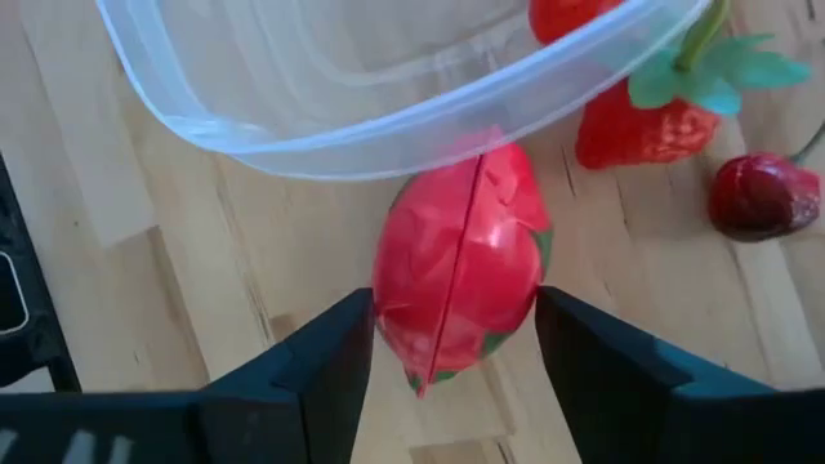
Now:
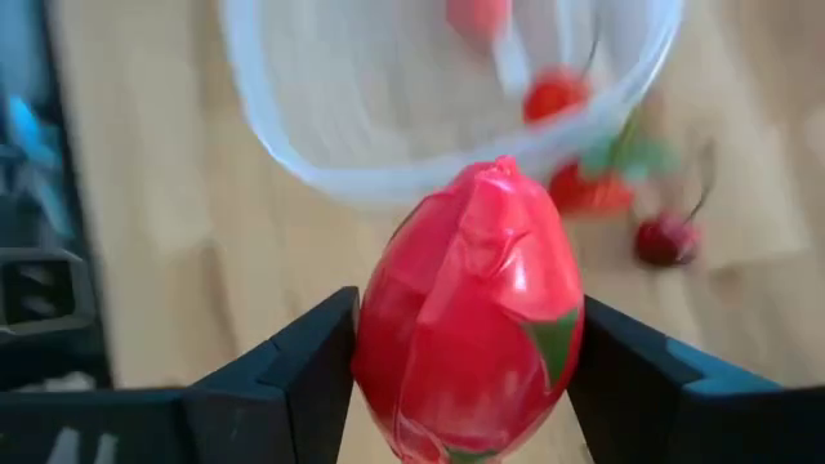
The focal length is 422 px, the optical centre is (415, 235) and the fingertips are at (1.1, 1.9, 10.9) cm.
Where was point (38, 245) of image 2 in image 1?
out of view
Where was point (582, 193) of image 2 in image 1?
[631, 135]
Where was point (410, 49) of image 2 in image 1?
out of view
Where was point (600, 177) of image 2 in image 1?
[660, 106]
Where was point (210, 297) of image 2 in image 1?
[165, 292]
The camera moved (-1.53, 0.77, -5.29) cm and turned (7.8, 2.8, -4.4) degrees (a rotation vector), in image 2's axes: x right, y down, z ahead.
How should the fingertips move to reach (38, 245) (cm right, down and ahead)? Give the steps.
Same point in image 1: out of view, so can't triangulate
Depth ~ 24.3 cm
Right of the camera ~ -22.1 cm
Down from the camera ~ 0.6 cm
Offset = (right, down, depth) - fingertips = (-22.1, 0.6, 24.3) - (1.1, 1.9, 10.9) = (-23.2, -1.3, 13.4) cm
Is that point where the fingertips would close? no
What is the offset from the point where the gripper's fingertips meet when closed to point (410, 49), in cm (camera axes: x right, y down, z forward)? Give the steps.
Same point in image 1: out of view, so can't triangulate
Depth ~ 21.9 cm
Right of the camera = (x - centre x) * depth / focal length = (410 - 415) * 21.9 / 422 = -0.3 cm
Down from the camera = (y - centre y) * depth / focal length = (49 - 235) * 21.9 / 422 = -9.7 cm
Offset = (right, down, depth) - fingertips = (-0.3, -9.7, 21.9) - (1.1, 1.9, 10.9) = (-1.4, -11.6, 11.0) cm
Is that point where the fingertips would close? no
